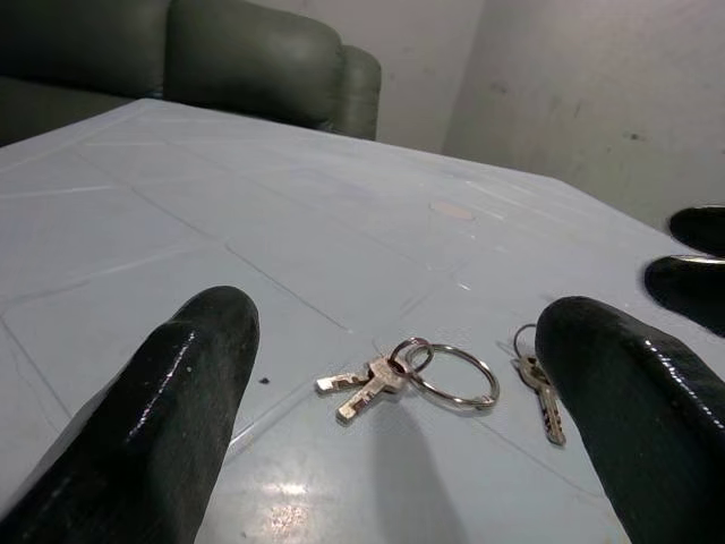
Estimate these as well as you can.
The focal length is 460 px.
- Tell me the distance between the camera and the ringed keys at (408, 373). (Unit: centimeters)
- about 19.0 cm
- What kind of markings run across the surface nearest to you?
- Thin lines and scratches
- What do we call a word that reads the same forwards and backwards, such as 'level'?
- A word that reads the same in both directions is called a palindrome.
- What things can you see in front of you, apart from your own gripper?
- Keys on rings, a table, a padded seat and a wall
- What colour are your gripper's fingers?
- My gripper's fingers are black.
